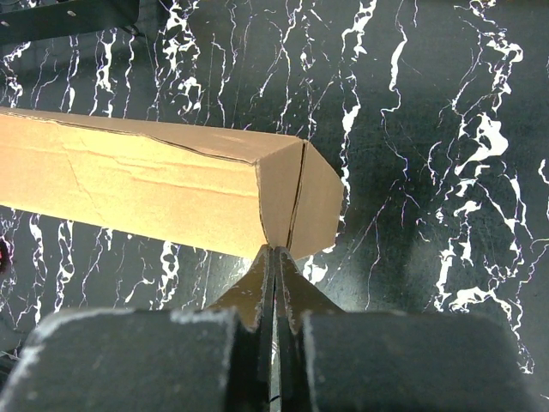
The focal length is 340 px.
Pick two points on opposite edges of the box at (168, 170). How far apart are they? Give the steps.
Actual size ≈ 6.6 cm
Edge pixels: (161, 238), (174, 124)
Size in the image = √((174 − 161)² + (238 − 124)²) = 115 px
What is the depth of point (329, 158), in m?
0.337
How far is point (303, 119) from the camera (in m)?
0.347
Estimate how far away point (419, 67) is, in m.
0.314
